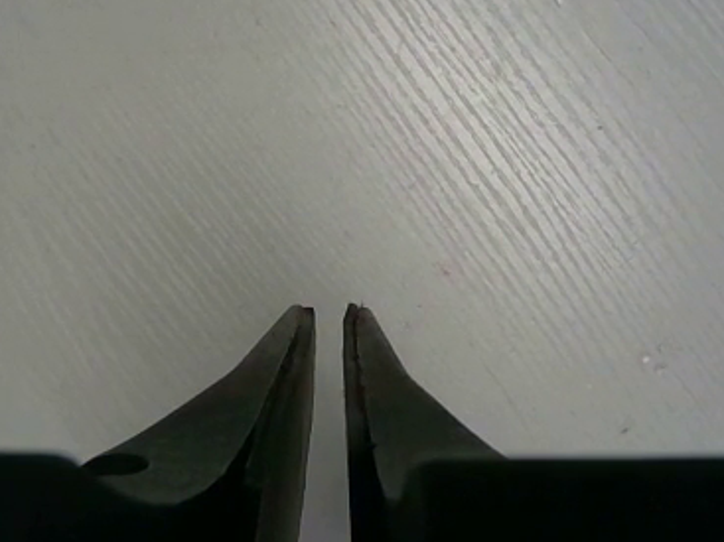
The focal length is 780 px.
The spot at column 608, row 215 is less than 10 centimetres from camera, true? no
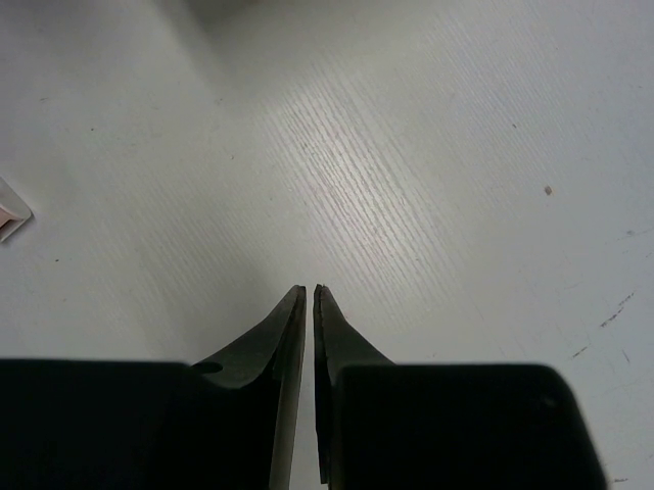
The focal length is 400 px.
The spot at column 541, row 20 is less than 20 centimetres from camera, true? no
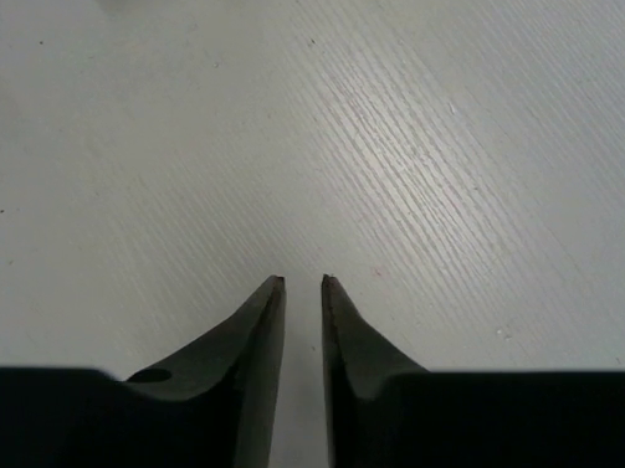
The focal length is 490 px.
The spot at column 35, row 169 is less than 50 centimetres from camera, true? yes
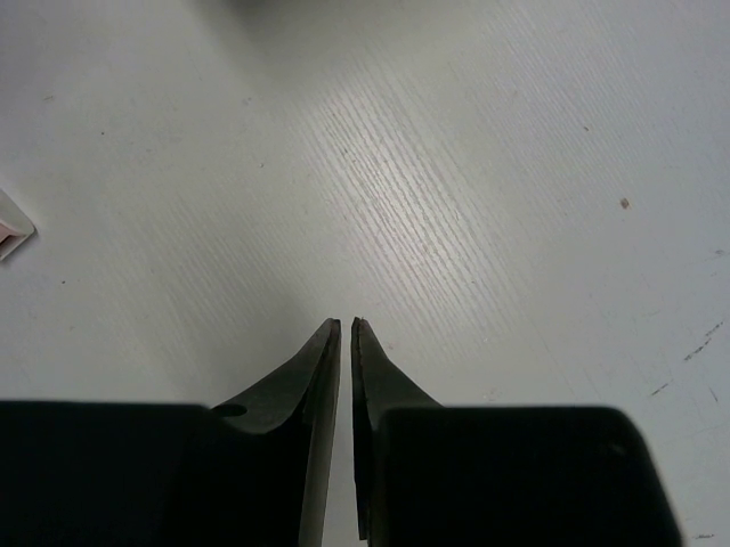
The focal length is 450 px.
The spot at column 663, row 107 is less than 40 centimetres from camera, true? yes
